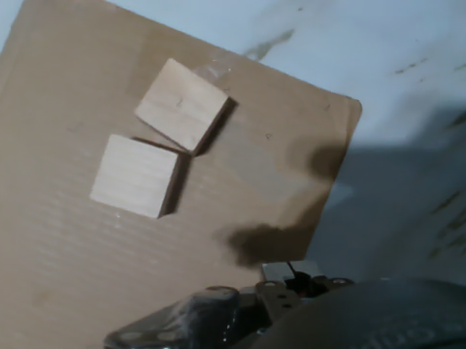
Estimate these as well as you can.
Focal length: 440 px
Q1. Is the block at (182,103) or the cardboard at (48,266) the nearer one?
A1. It's the block.

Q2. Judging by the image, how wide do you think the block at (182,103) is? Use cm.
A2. Roughly 5.1 centimeters.

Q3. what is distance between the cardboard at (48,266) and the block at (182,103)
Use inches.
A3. approx 6.8 inches

